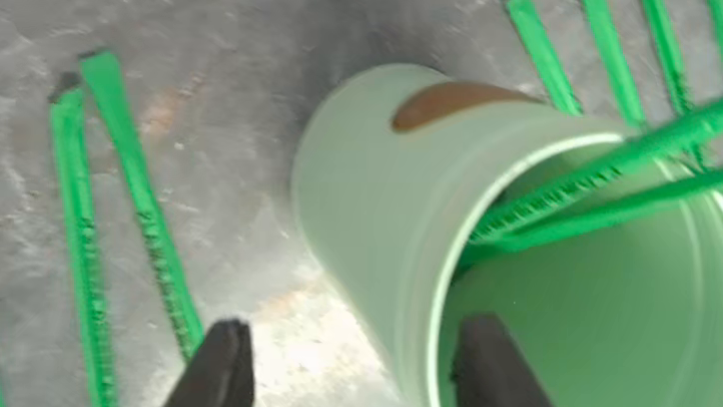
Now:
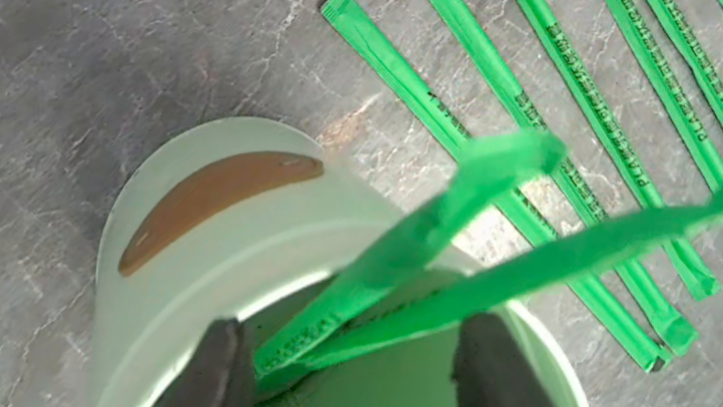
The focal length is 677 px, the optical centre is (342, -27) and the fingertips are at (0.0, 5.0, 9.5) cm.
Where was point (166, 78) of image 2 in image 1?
[380, 19]
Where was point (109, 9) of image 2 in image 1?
out of view
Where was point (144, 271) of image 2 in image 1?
[430, 128]
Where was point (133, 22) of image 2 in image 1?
out of view
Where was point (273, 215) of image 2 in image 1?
[542, 110]
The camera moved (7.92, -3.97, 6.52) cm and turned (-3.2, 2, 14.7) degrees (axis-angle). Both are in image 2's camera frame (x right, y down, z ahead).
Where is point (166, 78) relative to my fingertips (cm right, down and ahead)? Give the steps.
Match in image 1: (380, 19)
Lens distortion: small
Corrected for the turn = (380, 19) rotated by (3.2, -2, -14.7) degrees = (362, -27)
Disparity in x = 362 - 166 = 196 px
Pixels from centre = 362 - 342 = 20 px
Depth = (focal length * move right - pixels from centre * move ahead) / disparity = (677 * 7.92 - 20 * 6.52) / 196 = (5361.84 - 130.4) / 196 = 5231.44 / 196 = 26.7 cm
Right of the camera ≈ -7.0 cm
Down from the camera ≈ 3.9 cm
From the fingertips = (right, down, depth) - fingertips = (-7.0, 3.9, 26.7) - (0.0, 5.0, 9.5) = (-7.0, -1.1, 17.2) cm
Between the fingers? no
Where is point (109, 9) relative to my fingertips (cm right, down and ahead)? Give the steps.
Match in image 1: out of view, so can't triangulate
Estimated depth ≈ 26.1 cm
Right of the camera = (x - centre x) * depth / focal length = (109 - 342) * 26.1 / 677 = -9.0 cm
Down from the camera = (y - centre y) * depth / focal length = (9 - (-27)) * 26.1 / 677 = 1.4 cm
From the fingertips = (right, down, depth) - fingertips = (-9.0, 1.4, 26.1) - (0.0, 5.0, 9.5) = (-9.0, -3.6, 16.6) cm
Between the fingers? no
